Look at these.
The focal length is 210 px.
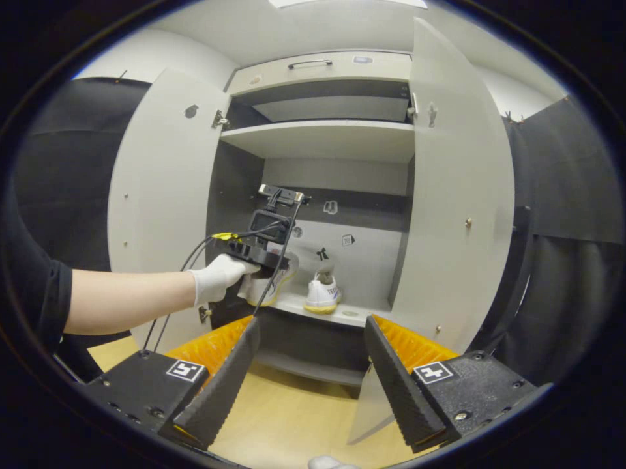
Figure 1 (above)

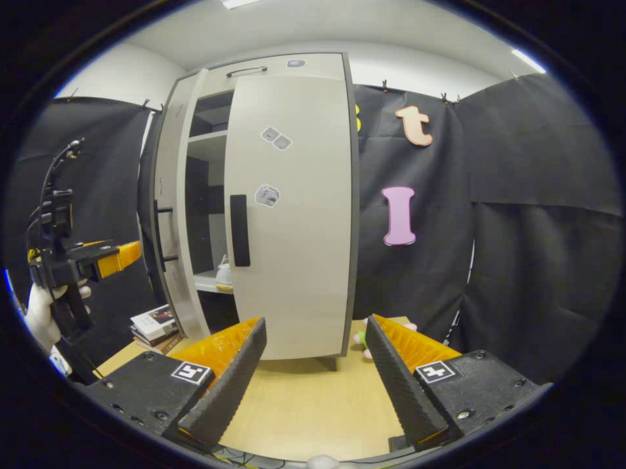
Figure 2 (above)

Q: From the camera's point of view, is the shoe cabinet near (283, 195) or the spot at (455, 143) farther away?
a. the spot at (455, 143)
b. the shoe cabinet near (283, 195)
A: a
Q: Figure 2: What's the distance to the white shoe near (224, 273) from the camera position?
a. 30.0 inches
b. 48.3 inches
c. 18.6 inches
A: c
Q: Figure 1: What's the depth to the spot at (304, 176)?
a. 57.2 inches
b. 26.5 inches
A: b
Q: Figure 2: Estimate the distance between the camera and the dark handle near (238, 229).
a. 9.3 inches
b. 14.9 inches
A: b
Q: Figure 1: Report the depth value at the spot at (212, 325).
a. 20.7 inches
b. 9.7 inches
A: a
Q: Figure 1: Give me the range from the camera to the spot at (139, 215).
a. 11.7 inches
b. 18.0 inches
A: a
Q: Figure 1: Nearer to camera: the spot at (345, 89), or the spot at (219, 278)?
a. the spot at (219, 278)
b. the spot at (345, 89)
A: a
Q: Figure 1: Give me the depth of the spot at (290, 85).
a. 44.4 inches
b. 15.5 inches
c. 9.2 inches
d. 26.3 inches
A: b
